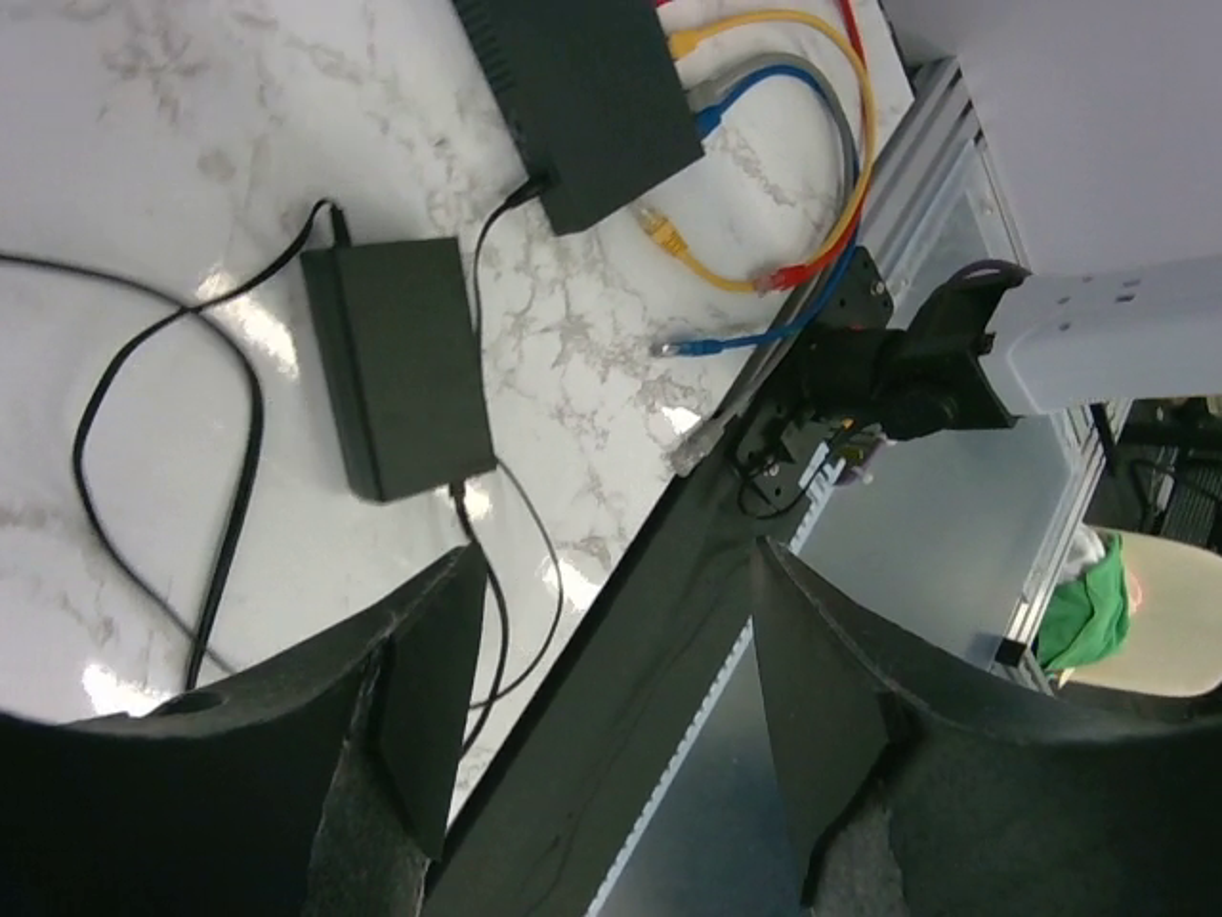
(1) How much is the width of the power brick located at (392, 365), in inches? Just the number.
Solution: 2.5
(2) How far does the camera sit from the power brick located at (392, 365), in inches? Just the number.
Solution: 11.9
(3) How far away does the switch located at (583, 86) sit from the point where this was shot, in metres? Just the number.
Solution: 0.359
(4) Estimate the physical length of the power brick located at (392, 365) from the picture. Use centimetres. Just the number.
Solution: 10.2
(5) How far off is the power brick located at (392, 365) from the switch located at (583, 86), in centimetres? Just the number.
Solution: 17.0
